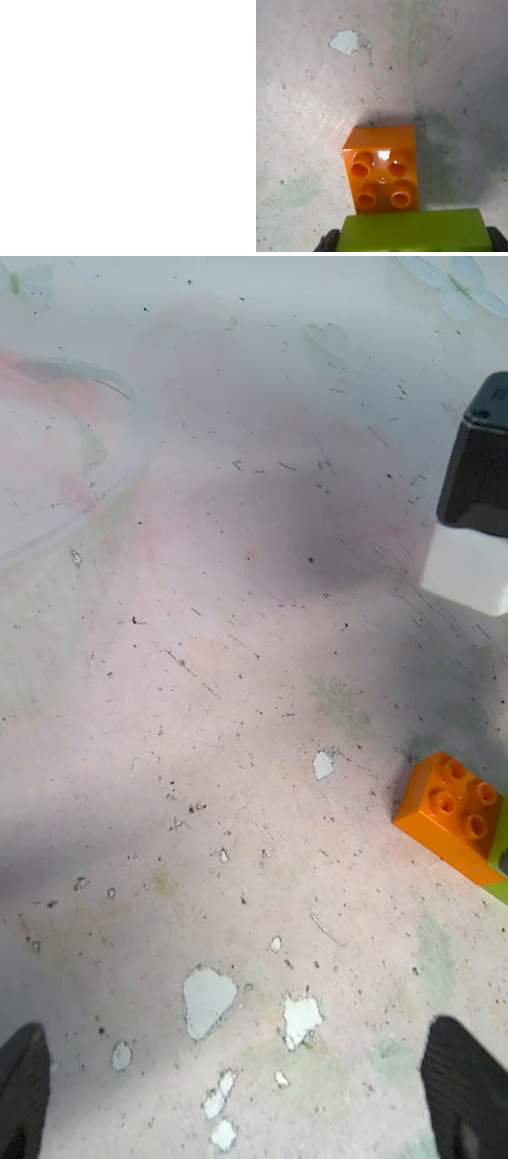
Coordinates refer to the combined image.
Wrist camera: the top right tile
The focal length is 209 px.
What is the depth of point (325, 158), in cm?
11.7
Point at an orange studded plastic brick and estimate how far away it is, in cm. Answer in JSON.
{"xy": [381, 173], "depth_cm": 8.6}
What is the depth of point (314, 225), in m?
0.136
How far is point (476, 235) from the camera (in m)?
0.080
